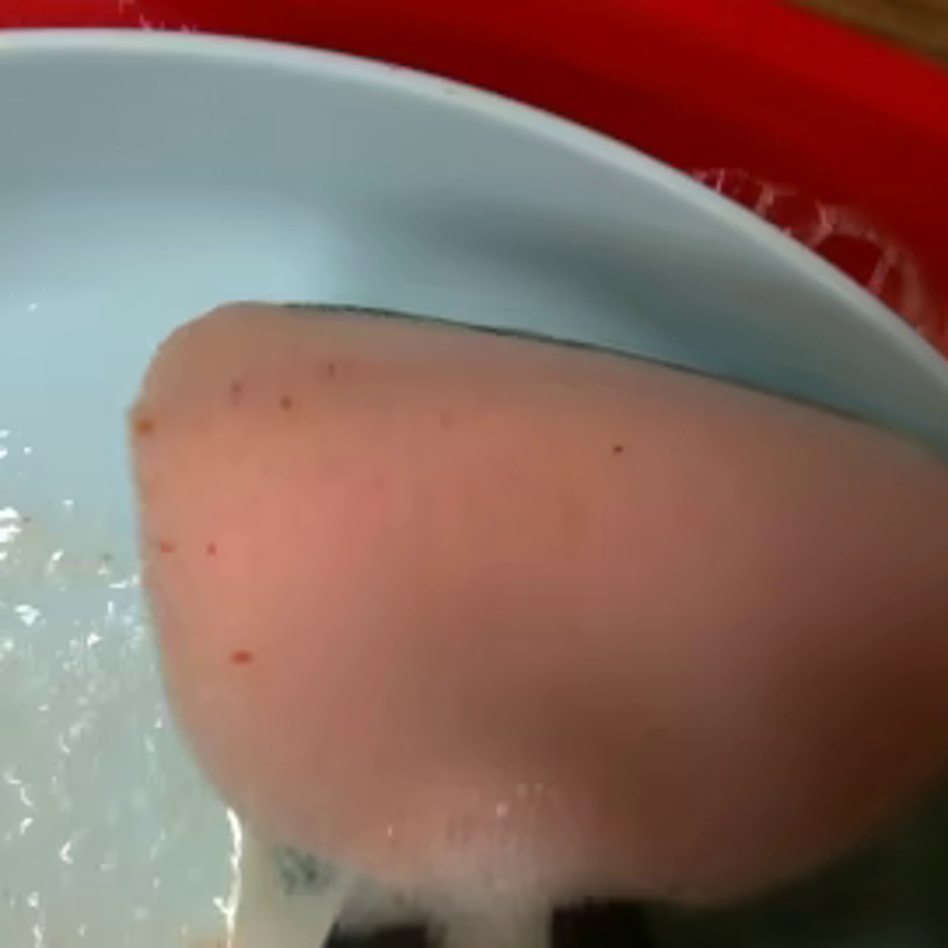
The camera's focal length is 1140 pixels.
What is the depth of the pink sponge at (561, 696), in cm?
8.4
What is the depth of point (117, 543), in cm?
10.2
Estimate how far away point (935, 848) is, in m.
0.10
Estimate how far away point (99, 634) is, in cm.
10.2
